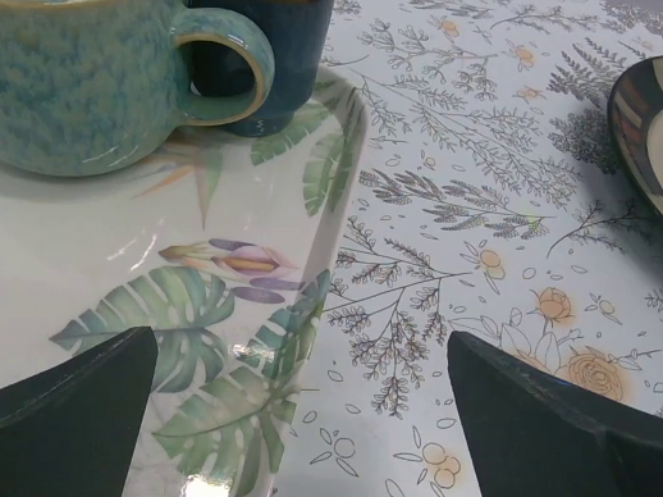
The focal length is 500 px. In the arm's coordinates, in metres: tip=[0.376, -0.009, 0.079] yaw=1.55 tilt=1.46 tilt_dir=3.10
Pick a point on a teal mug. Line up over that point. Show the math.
Teal mug: at (59, 59)
Where the gripper would land: (275, 404)
Offset right in the picture ≈ -0.088 m
Offset up in the picture ≈ 0.089 m
Picture right, in the arm's axes = (cos(yaw), sin(yaw)) = (cos(1.55), sin(1.55)) = (0.021, 1.000)
Picture up, in the arm's axes = (-sin(yaw), cos(yaw)) = (-1.000, 0.021)
Move = offset right × picture right + offset up × picture up = -0.088 × (0.021, 1.000) + 0.089 × (-1.000, 0.021) = (-0.091, -0.086) m
Goal = tip + move = (0.376, -0.009) + (-0.091, -0.086) = (0.285, -0.095) m
Distance to move = √((-0.091)² + (-0.086)²) = 0.125 m
Already lined up (within 0.02 m)? 0.125 ≥ 0.02, so no
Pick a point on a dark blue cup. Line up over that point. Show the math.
Dark blue cup: at (300, 53)
Where the gripper would land: (275, 404)
Offset right in the picture ≈ -0.002 m
Offset up in the picture ≈ 0.143 m
Picture right, in the arm's axes = (cos(yaw), sin(yaw)) = (cos(1.55), sin(1.55)) = (0.021, 1.000)
Picture up, in the arm's axes = (-sin(yaw), cos(yaw)) = (-1.000, 0.021)
Move = offset right × picture right + offset up × picture up = -0.002 × (0.021, 1.000) + 0.143 × (-1.000, 0.021) = (-0.143, 0.001) m
Goal = tip + move = (0.376, -0.009) + (-0.143, 0.001) = (0.233, -0.008) m
Distance to move = √((-0.143)² + 0.001²) = 0.143 m
Already lined up (within 0.02 m)? 0.143 ≥ 0.02, so no
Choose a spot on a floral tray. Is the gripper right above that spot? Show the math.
Floral tray: at (59, 277)
Where the gripper would land: (275, 404)
Offset right in the picture ≈ -0.091 m
Offset up in the picture ≈ 0.046 m
Picture right, in the arm's axes = (cos(yaw), sin(yaw)) = (cos(1.55), sin(1.55)) = (0.021, 1.000)
Picture up, in the arm's axes = (-sin(yaw), cos(yaw)) = (-1.000, 0.021)
Move = offset right × picture right + offset up × picture up = -0.091 × (0.021, 1.000) + 0.046 × (-1.000, 0.021) = (-0.048, -0.090) m
Goal = tip + move = (0.376, -0.009) + (-0.048, -0.090) = (0.328, -0.099) m
Distance to move = √((-0.048)² + (-0.090)²) = 0.102 m
Lined up (within 0.02 m)? 0.102 ≥ 0.02, so no
